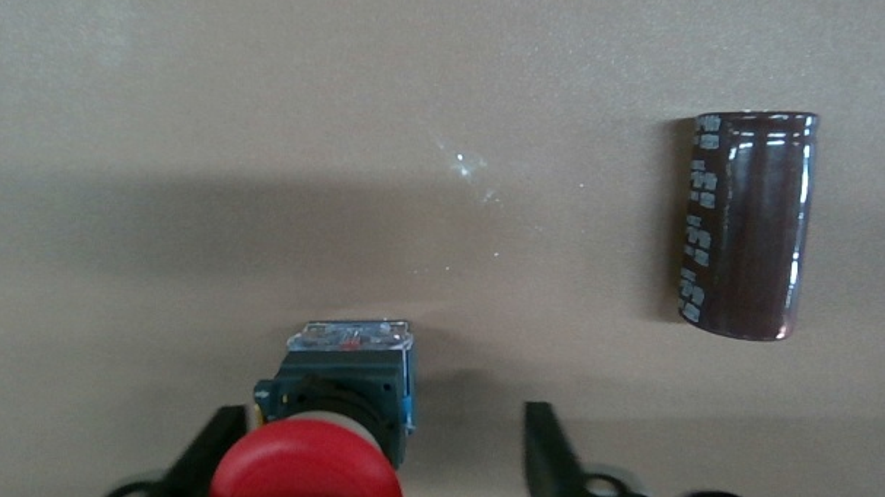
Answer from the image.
Give the lateral move that would center the gripper on the dark brown cylinder. Answer in a sentence.
To be in line with the dark brown cylinder, the fingertips should slide 97mm right.
Self-check: in my camera frame, up or down to aim at the dark brown cylinder? Answer in a sentence.
From the wrist cam's viewpoint, getting the tool on the dark brown cylinder means going up.
